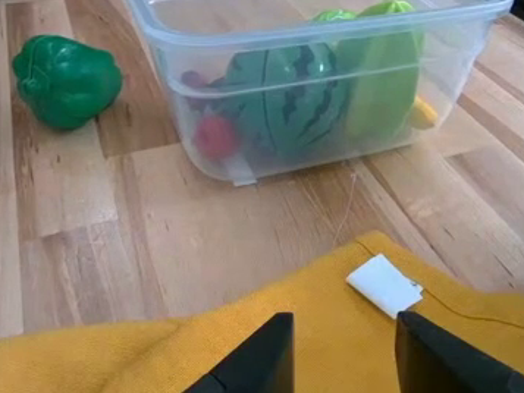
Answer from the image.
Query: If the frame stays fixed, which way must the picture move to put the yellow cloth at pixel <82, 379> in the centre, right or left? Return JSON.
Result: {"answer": "right"}
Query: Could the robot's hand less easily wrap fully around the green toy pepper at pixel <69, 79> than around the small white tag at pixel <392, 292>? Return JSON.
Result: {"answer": "yes"}
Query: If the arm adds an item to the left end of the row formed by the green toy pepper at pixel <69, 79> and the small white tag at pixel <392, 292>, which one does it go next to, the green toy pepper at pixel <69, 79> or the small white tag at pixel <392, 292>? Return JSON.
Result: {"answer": "the green toy pepper"}
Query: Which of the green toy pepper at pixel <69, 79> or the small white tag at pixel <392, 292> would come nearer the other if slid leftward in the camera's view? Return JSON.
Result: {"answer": "the small white tag"}
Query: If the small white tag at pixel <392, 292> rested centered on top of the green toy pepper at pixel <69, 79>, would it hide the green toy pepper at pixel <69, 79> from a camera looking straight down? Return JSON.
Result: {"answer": "no"}
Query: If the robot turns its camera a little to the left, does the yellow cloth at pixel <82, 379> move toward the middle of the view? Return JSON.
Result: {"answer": "yes"}
